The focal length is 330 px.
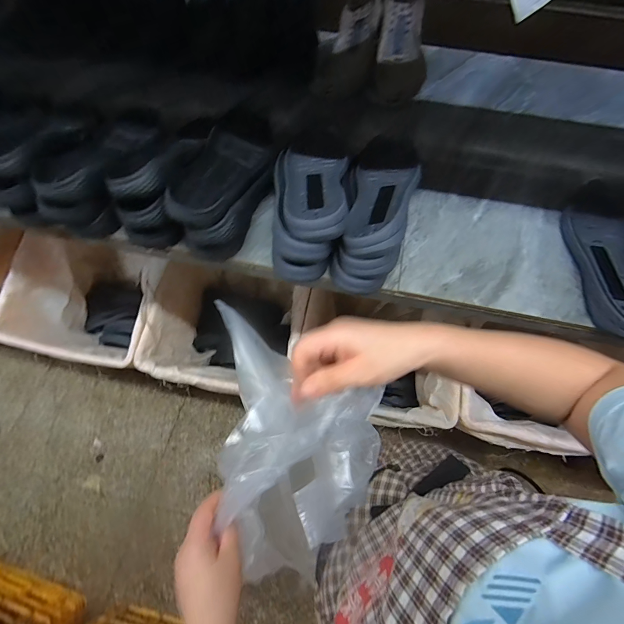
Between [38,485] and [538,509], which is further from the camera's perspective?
[38,485]

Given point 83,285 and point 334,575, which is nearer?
point 334,575

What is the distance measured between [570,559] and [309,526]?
0.851ft

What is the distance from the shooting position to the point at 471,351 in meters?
0.302

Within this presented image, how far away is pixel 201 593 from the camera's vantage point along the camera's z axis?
1.020 ft

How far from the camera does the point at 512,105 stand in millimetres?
770

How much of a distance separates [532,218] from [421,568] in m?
0.629

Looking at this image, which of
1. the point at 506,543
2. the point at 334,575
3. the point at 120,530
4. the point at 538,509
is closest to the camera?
the point at 506,543

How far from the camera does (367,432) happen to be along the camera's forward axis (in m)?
0.387

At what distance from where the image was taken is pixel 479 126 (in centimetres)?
92.5

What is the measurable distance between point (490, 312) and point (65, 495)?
1.538 metres

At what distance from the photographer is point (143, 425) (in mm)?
1344

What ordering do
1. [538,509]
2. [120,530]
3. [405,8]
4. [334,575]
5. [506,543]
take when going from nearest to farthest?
[506,543]
[538,509]
[334,575]
[405,8]
[120,530]

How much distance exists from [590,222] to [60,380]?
1.836m

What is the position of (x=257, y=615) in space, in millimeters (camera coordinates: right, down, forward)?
(-176, 986, 1072)

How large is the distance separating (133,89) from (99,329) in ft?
3.020

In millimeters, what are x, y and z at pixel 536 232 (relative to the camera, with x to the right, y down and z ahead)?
(409, -145, 600)

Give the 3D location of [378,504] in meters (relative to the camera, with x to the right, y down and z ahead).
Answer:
(0.089, 0.258, 0.442)

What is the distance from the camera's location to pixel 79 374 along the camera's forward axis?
141.9 cm

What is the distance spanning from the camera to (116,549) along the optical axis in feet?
3.836

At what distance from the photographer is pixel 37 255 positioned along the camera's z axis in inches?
42.16

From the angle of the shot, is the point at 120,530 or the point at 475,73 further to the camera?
the point at 120,530

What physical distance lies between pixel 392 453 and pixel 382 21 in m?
0.964
